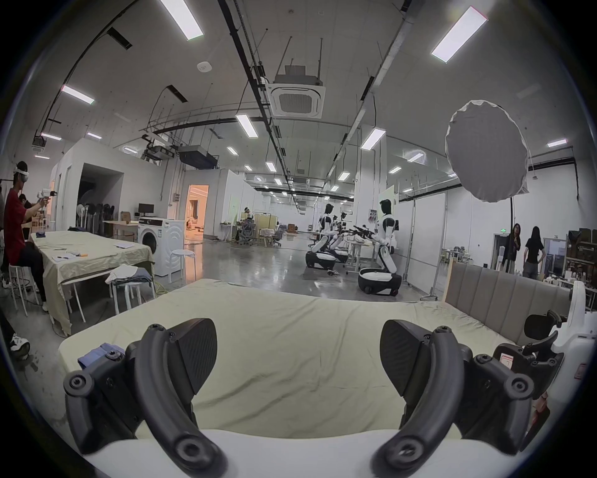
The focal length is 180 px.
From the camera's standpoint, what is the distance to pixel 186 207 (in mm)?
6985

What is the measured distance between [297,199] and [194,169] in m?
5.25

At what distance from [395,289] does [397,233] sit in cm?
185.9

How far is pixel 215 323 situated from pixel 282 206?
8.28 m

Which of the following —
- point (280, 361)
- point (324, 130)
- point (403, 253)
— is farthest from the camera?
point (324, 130)

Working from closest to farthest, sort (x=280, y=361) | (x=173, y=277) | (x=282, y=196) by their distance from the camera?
(x=280, y=361) → (x=173, y=277) → (x=282, y=196)

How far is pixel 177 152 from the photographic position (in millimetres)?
5222

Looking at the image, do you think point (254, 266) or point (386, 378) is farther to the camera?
point (254, 266)

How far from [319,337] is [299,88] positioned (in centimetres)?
339.2

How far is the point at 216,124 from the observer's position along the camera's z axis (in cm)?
638.0

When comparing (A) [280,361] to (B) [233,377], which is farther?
(A) [280,361]

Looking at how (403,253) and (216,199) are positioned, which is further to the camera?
(216,199)

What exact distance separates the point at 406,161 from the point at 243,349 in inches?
378.35

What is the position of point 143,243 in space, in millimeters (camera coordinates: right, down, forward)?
(-2392, 59, 2025)

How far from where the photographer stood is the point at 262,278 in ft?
10.17

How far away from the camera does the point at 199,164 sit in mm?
6276

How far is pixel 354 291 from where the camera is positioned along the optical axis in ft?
9.02

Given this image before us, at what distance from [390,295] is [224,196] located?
6962 millimetres

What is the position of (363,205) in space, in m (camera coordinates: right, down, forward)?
(2.399, -1.269, 6.140)

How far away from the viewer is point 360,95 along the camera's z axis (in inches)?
157.87

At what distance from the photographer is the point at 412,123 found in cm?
460.5

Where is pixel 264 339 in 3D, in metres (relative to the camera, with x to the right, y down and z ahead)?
(-0.135, 0.393, 0.615)

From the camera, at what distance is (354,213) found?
6.36 m
